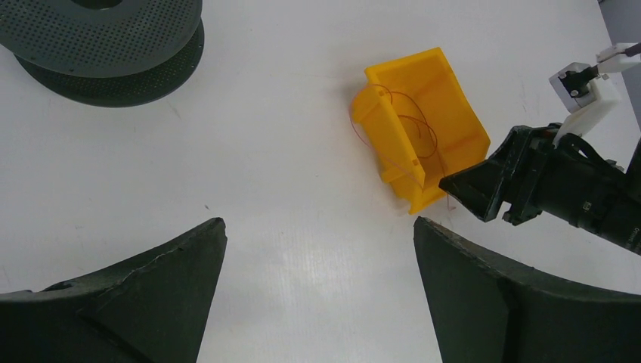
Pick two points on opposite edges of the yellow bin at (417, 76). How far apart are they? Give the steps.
Physical size ≈ 13.0 cm
Edges: (374, 149), (466, 100)
Apparent size = √((466 - 374)² + (149 - 100)²) = 104 px
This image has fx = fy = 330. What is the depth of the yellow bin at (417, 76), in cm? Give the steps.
Depth = focal length · physical size / apparent size = 330 · 13.0 / 104 = 41.2 cm
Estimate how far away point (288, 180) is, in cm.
40.1
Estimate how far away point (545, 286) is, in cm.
7.2
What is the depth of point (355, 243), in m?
0.407
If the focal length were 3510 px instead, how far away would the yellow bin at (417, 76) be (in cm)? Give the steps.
Depth = focal length · physical size / apparent size = 3510 · 13.0 / 104 = 438.8 cm
